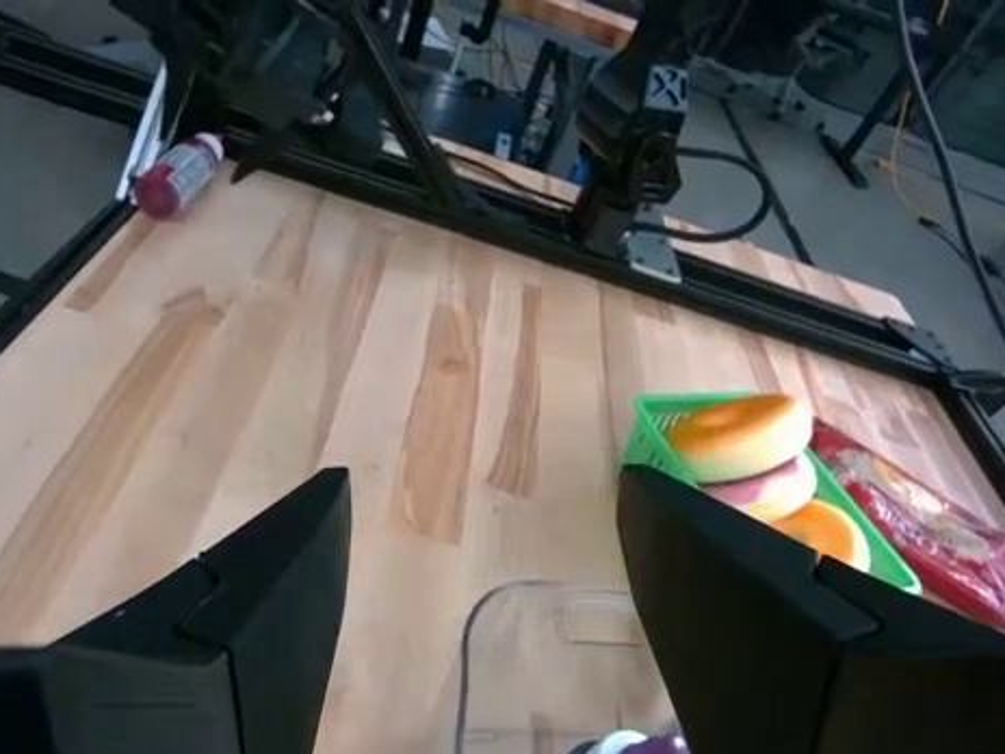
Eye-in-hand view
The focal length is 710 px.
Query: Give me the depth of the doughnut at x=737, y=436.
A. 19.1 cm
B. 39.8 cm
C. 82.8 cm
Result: B.
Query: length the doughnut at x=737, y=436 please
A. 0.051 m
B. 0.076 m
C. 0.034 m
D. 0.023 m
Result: B.
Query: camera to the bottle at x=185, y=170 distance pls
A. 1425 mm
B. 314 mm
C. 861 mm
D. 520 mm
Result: D.
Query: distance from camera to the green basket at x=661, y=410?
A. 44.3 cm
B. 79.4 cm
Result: A.
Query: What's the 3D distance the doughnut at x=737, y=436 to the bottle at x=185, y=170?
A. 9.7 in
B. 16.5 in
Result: B.
